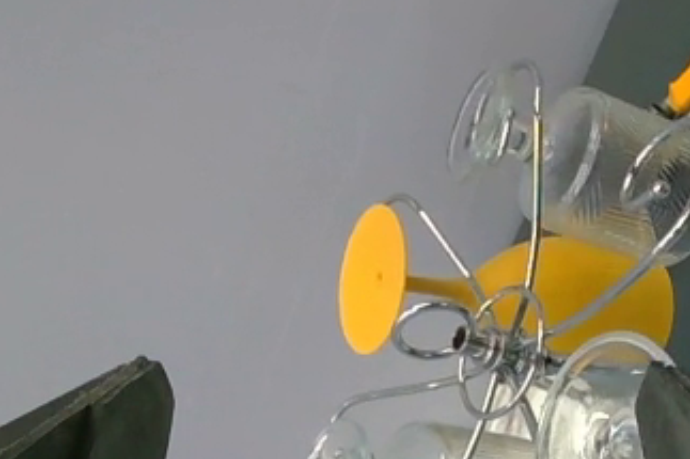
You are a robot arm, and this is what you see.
Q: does the tool need to go right to center on the rack @ column 488, row 361
Yes or no?
A: Yes
Q: The rack @ column 488, row 361: still ahead of the fingertips after they advance 0.23 m in the direction they face? Yes or no?
A: No
